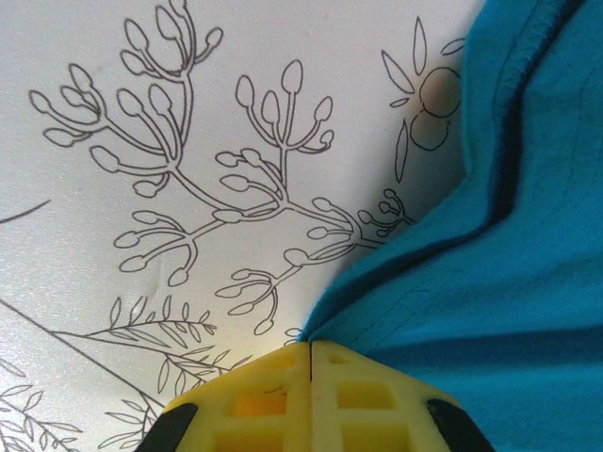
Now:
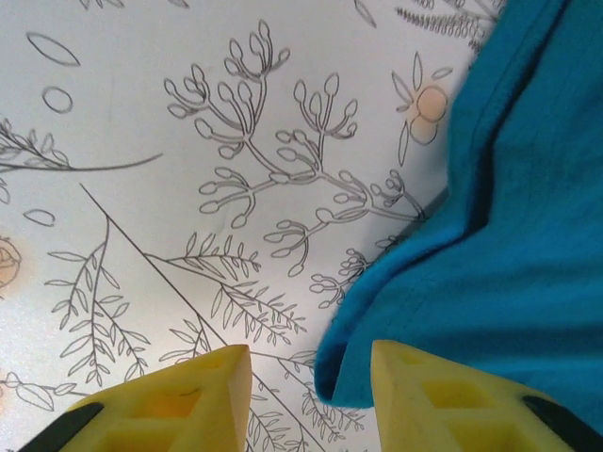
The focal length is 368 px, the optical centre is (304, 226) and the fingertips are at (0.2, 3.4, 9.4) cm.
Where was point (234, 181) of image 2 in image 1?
[162, 226]
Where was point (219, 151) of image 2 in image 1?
[134, 188]
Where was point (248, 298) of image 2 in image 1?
[204, 366]
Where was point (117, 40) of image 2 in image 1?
out of view
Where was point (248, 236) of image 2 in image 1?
[193, 294]
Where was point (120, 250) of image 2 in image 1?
[16, 331]
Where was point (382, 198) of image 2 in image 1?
[374, 226]
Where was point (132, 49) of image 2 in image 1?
out of view
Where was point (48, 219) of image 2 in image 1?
out of view
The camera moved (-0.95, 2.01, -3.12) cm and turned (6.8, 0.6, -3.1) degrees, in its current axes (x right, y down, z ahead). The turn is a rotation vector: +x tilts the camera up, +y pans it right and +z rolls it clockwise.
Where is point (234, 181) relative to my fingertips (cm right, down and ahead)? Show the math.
In image 1: (162, 226)
Lens distortion: small
Without the rotation = (162, 226) rotated by (-6.8, -0.6, 3.1) degrees = (156, 262)
Parallax in y = 262 - 181 = 81 px
Pixels from centre = 262 - 226 = 36 px
Depth = (focal length × move down - pixels from centre × move ahead) / parallax = (368 × 2.01 - 36 × (-3.12)) / 81 = (739.68 - (-112.32)) / 81 = 852 / 81 = 10.5 cm
Right of the camera = (x - centre x) × depth / focal length = (234 - 304) × 10.5 / 368 = -2.0 cm
Down from the camera = (y - centre y) × depth / focal length = (181 - 226) × 10.5 / 368 = -1.3 cm
From the fingertips = (right, down, depth) - fingertips = (-2.0, -1.3, 10.5) - (0.2, 3.4, 9.4) = (-2.2, -4.7, 1.1) cm
Is that point where the fingertips would close? no
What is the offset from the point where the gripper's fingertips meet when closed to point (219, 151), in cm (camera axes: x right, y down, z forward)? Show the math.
In image 1: (134, 188)
Lens distortion: small
Without the rotation = (134, 188) rotated by (-6.8, -0.6, 3.1) degrees = (132, 222)
Parallax in x = 132 - 219 = -87 px
Pixels from centre = 132 - 304 = -172 px
Depth = (focal length × move right - pixels from centre × move ahead) / parallax = (368 × (-0.95) - (-172) × (-3.12)) / (-87) = (-349.6 - 536.64) / (-87) = -886.24 / (-87) = 10.2 cm
Right of the camera = (x - centre x) × depth / focal length = (219 - 304) × 10.2 / 368 = -2.4 cm
Down from the camera = (y - centre y) × depth / focal length = (151 - 226) × 10.2 / 368 = -2.1 cm
From the fingertips = (right, down, depth) - fingertips = (-2.4, -2.1, 10.2) - (0.2, 3.4, 9.4) = (-2.6, -5.5, 0.8) cm
Is that point where the fingertips would close? no
